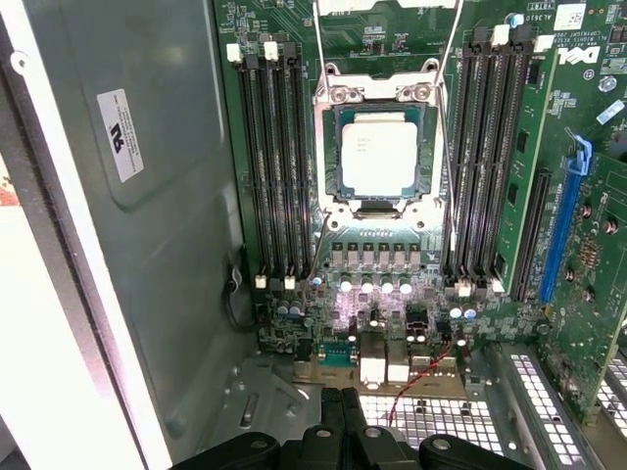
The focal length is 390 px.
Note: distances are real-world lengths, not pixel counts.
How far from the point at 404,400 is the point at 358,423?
0.560ft

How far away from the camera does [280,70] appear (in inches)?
8.57

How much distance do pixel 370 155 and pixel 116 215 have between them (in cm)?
14.5

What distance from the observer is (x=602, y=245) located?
200 millimetres

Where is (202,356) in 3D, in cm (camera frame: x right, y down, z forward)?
(-6.1, 6.5, 21.6)

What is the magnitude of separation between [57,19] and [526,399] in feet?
0.961

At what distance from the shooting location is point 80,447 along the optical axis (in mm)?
448

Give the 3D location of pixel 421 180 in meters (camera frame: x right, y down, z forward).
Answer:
(0.067, -0.037, 0.238)

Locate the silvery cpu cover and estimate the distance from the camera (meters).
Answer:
(379, 90), 0.214 meters

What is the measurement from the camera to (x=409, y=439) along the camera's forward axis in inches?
9.53

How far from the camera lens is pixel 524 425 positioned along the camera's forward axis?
0.230 meters

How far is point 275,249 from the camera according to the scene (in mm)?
271

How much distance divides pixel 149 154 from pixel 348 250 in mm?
145

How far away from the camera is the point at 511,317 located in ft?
0.906

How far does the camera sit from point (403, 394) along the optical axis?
0.272 metres

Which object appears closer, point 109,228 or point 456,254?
point 109,228

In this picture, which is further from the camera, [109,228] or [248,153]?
[248,153]

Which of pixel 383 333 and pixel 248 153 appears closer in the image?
pixel 248 153
